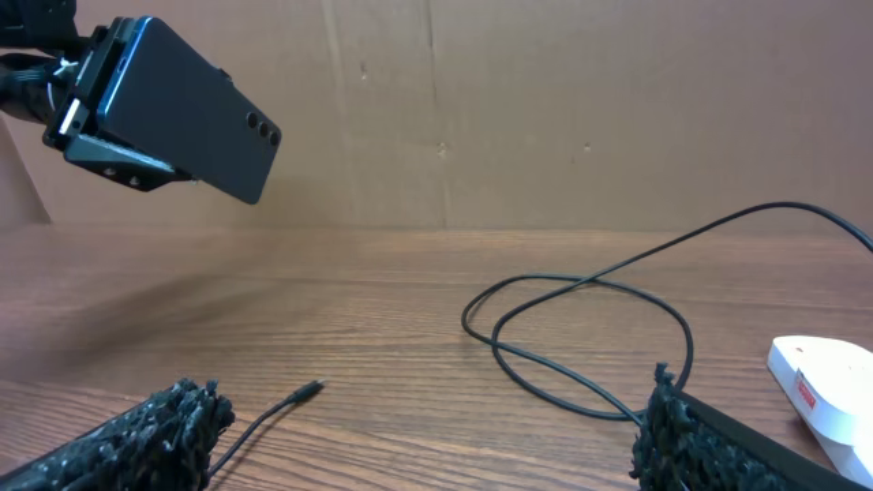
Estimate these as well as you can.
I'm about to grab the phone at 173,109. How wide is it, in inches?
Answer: I'd put it at 3.1 inches.
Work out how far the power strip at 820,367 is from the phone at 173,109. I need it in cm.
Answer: Estimated: 44.8 centimeters.
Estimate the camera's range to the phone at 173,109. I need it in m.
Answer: The phone at 173,109 sits about 0.294 meters away.
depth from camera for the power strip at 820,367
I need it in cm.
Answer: Maybe 27.4 centimeters.
